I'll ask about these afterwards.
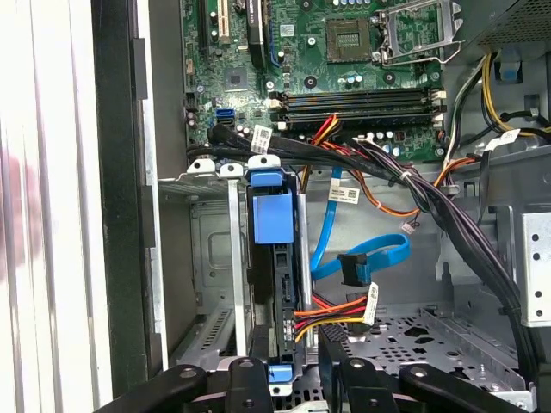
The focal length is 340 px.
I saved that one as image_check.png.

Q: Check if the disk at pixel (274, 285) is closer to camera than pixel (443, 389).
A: No
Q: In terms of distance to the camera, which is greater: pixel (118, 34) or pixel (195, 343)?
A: Pixel (195, 343)
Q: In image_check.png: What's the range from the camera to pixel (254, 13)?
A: 256 mm
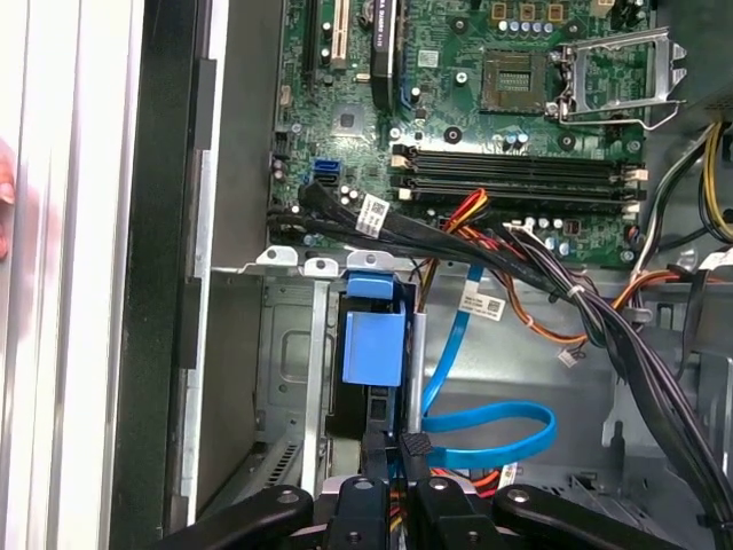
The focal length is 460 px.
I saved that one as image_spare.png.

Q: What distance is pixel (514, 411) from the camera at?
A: 202 mm
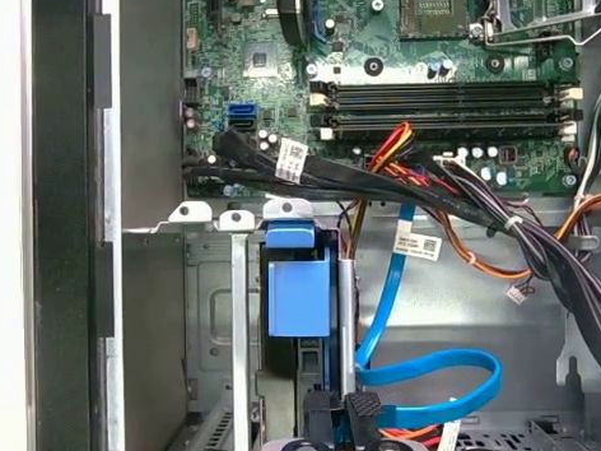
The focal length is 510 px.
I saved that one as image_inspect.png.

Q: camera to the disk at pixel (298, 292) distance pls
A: 175 mm
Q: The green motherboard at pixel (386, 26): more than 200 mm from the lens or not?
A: Yes
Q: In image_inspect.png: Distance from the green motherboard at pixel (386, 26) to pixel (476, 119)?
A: 81 mm
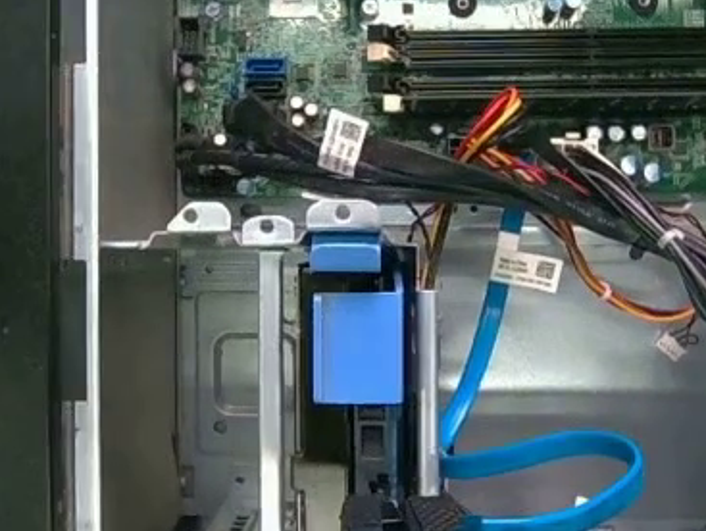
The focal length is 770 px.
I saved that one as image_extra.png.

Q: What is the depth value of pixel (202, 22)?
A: 317 mm
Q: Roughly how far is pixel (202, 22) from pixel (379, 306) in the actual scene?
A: 190 mm
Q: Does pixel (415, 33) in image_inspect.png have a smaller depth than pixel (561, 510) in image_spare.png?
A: No
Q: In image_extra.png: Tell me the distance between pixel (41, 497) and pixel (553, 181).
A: 186 mm
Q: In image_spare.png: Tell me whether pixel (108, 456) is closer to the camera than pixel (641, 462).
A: No
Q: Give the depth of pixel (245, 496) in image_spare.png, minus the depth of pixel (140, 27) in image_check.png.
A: 48 mm
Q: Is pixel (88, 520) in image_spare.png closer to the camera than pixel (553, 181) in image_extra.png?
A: No
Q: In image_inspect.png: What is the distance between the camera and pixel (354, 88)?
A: 306 mm
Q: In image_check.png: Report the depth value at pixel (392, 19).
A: 318 mm
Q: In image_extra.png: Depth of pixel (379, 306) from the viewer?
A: 180 mm
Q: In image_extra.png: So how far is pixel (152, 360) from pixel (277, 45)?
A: 139 mm
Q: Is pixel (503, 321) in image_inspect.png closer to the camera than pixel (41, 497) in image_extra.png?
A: No
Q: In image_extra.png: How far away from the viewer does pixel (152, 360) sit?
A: 292 mm
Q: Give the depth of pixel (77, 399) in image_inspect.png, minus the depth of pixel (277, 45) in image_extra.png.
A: -156 mm
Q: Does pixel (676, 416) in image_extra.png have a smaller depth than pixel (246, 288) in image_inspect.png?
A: No
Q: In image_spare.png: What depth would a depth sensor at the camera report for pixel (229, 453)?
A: 246 mm
